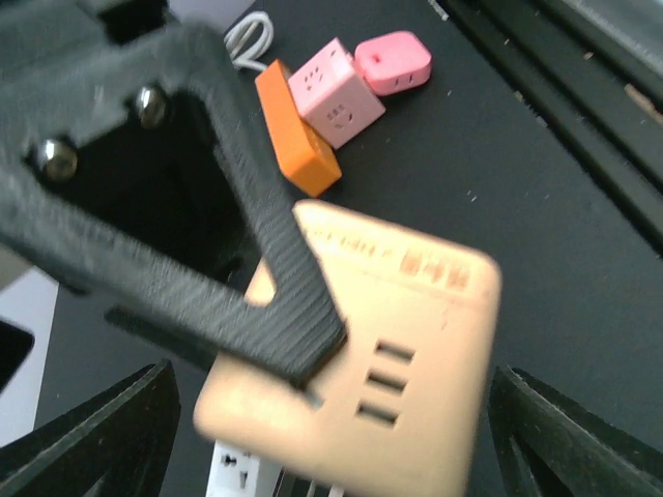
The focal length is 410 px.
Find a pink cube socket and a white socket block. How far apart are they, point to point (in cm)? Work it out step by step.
Pink cube socket: at (338, 95), depth: about 34.6 cm
White socket block: at (237, 474), depth: about 28.4 cm
Offset across the image: about 29.8 cm
Depth offset = 34.6 - 28.4 = 6.2 cm
Distance = sqrt(offset across the image^2 + depth offset^2) = sqrt(29.8^2 + 6.2^2) = 30.4 cm
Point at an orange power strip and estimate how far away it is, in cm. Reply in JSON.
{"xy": [297, 145], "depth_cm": 33.7}
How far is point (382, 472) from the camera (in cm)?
7.4
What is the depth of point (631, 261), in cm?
22.1
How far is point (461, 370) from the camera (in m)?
0.081
